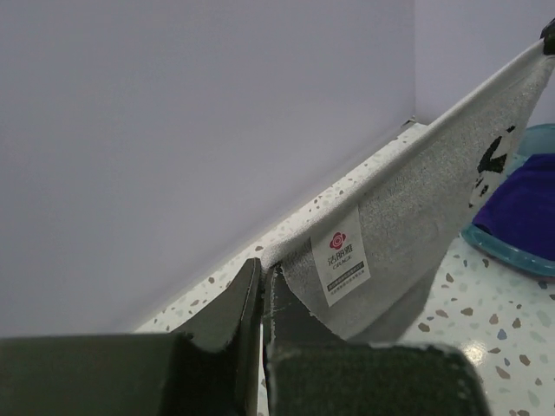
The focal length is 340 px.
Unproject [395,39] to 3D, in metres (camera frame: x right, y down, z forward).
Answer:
(0.278, -0.423, 0.827)

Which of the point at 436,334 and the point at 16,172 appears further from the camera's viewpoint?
the point at 436,334

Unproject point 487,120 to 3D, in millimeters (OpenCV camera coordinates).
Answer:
(124, -55, 203)

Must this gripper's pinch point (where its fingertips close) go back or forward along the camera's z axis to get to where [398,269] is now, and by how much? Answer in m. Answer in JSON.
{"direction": "forward", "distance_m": 0.047}

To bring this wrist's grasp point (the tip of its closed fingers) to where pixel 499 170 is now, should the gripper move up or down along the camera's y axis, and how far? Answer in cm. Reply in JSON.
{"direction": "up", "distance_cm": 5.3}

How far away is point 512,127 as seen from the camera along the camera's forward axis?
0.727 feet

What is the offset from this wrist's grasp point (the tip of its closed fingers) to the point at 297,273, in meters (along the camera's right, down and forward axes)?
(0.014, 0.003, 0.002)

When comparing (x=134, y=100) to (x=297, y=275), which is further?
(x=134, y=100)

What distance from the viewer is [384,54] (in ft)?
2.71

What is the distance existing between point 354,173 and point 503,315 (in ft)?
1.55

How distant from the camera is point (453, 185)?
20.3cm

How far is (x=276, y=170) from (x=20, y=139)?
0.47 metres

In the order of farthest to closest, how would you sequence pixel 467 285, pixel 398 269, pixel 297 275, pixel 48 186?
pixel 467 285 → pixel 48 186 → pixel 398 269 → pixel 297 275

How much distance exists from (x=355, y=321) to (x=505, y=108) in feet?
0.53

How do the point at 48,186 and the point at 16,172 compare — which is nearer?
the point at 16,172

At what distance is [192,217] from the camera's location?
0.71m

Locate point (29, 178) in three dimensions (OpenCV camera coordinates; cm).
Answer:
(-38.1, -4.9, 50.3)

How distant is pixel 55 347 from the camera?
0.03 metres

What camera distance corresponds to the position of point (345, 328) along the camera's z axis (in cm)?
19.3

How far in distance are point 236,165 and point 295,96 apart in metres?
0.19

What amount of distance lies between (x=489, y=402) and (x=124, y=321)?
0.68m

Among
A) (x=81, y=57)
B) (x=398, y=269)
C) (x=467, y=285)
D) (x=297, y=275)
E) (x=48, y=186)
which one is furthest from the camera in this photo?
(x=467, y=285)

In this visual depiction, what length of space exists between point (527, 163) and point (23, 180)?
93.6cm

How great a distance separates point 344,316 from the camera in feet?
0.61

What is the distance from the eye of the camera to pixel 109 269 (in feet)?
2.13

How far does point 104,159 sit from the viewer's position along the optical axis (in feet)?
1.81

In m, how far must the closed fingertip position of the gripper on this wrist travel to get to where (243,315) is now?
0.06
